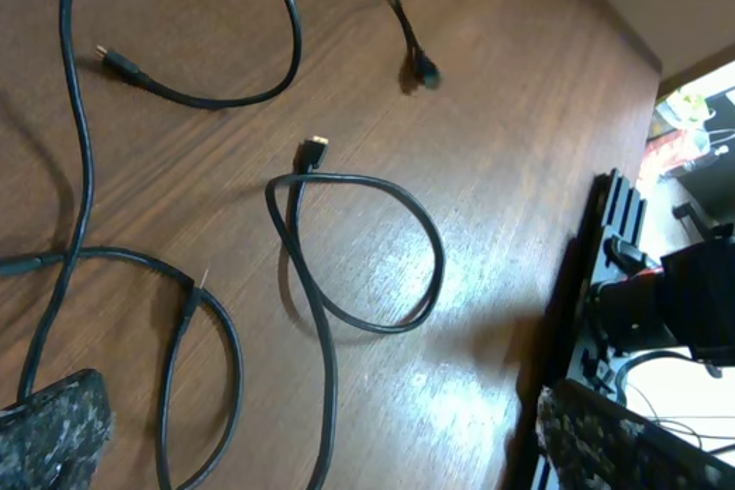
Does the small plug located at (111, 58) appear on the right-hand side relative to the gripper?
A: No
B: Yes
A

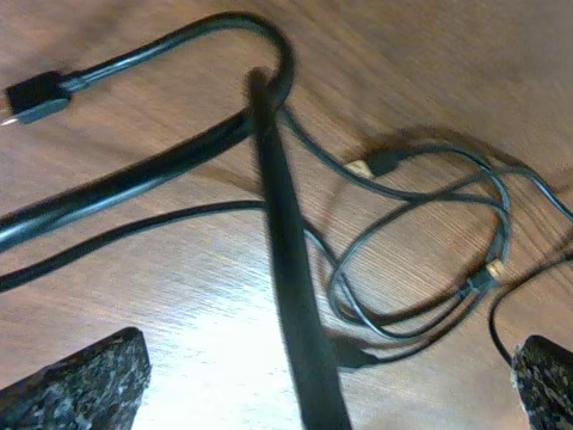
Does the small plug located at (36, 99) appear on the right-hand side relative to the gripper?
A: No
B: Yes
A

